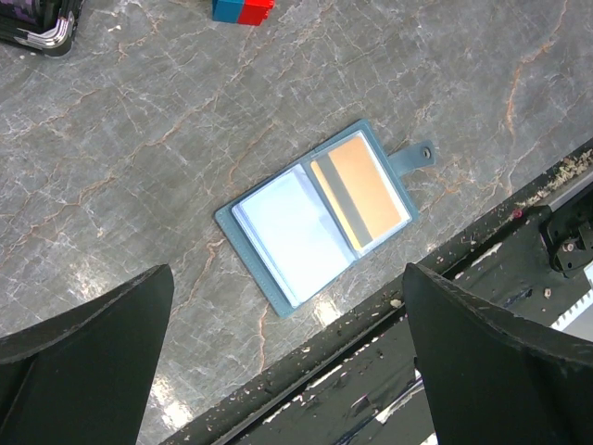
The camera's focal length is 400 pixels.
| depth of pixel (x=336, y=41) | 35.0 cm |
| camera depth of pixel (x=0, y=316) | 26.8 cm |
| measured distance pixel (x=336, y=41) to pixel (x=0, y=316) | 33.5 cm |
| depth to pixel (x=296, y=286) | 32.5 cm |
